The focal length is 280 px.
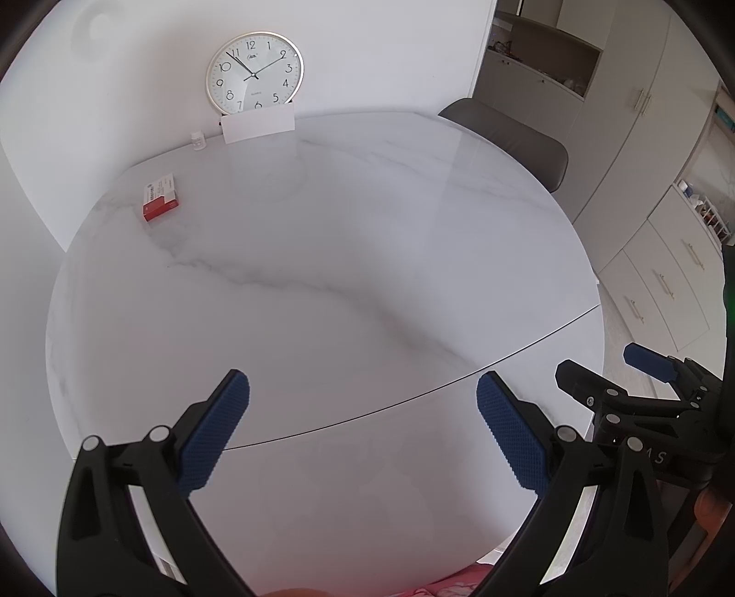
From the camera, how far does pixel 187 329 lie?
33.9 cm

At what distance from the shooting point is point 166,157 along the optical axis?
0.569 metres

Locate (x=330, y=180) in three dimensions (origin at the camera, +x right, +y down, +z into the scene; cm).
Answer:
(-6.4, -23.4, 52.5)

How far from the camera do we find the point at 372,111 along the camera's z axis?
74.4cm

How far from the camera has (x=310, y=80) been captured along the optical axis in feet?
1.950

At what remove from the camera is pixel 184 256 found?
403mm

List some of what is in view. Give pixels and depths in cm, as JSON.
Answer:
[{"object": "tiny white bottle", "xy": [198, 140], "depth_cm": 56.7}, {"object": "grey chair", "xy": [506, 133], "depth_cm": 72.9}, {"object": "white card", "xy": [257, 123], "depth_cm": 58.6}, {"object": "round white marble table", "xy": [322, 276], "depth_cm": 40.4}, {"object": "wall clock", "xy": [254, 72], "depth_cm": 50.3}]

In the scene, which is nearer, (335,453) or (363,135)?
(335,453)

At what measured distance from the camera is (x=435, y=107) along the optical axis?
2.634ft

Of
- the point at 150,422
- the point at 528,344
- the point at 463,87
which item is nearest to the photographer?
the point at 150,422

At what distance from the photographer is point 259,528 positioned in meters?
0.223

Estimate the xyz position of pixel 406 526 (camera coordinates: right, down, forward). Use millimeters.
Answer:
(49, 256, 241)

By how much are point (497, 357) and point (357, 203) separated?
35.0cm

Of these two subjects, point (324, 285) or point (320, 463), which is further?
point (324, 285)

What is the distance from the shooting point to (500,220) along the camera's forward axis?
514mm

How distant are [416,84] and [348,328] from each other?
82.0 cm

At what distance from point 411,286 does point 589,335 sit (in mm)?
352

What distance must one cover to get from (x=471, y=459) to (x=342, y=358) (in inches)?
8.10
